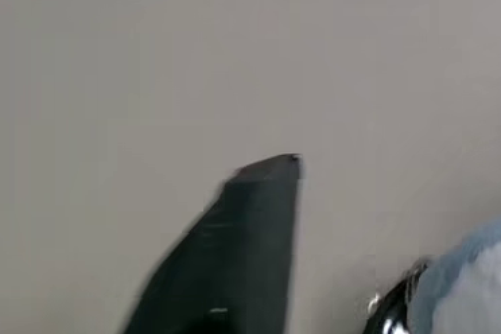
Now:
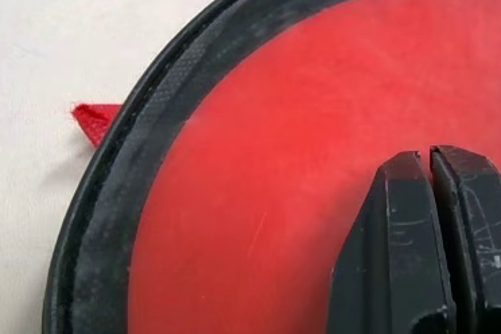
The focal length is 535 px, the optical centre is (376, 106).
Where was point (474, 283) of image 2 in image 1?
on the gripper
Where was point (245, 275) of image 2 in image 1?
out of view
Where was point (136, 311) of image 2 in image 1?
out of view
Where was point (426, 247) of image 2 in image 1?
on the gripper
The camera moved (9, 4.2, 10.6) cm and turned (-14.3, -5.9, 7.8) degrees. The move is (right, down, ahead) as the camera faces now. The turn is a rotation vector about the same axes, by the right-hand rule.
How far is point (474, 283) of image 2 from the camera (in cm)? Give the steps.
In image 1: it moves with the camera, so can't triangulate
Depth ≈ 6.3 cm
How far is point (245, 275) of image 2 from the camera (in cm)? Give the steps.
In image 1: out of view, so can't triangulate
Depth ≈ 9.7 cm
